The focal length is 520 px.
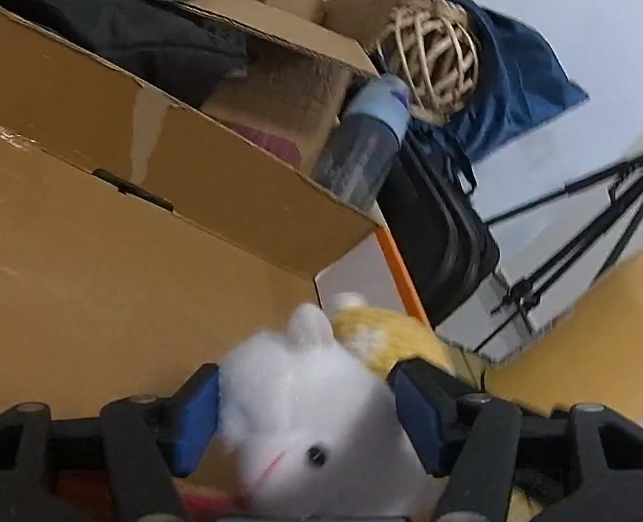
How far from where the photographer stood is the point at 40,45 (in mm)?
235

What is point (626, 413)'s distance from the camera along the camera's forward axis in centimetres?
38.3

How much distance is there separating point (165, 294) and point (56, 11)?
0.195 metres

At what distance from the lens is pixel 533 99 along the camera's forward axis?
78.2 centimetres

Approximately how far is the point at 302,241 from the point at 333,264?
0.035m

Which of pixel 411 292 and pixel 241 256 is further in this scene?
pixel 241 256

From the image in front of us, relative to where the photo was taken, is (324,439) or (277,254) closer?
(324,439)

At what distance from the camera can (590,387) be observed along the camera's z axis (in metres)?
0.392

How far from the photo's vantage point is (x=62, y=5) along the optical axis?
0.890 feet

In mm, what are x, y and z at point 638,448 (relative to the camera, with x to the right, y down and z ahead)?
(58, 35, 78)

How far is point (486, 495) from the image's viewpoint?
67 millimetres

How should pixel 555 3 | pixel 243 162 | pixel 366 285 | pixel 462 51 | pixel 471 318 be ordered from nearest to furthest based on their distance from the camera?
pixel 243 162 → pixel 366 285 → pixel 462 51 → pixel 555 3 → pixel 471 318

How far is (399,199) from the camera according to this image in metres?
0.529

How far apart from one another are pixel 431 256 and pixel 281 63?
0.752 feet

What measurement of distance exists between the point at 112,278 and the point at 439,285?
286mm

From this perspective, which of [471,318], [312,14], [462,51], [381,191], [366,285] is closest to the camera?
[366,285]

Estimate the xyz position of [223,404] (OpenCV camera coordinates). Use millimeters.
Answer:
(-27, 40, 137)

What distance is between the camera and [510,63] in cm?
75.2

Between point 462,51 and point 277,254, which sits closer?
point 277,254

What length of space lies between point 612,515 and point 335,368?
0.096 m

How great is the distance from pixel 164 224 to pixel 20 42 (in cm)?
14.4

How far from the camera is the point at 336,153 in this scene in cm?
51.5

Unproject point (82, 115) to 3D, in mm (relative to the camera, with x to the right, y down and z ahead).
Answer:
(-138, -84, 268)
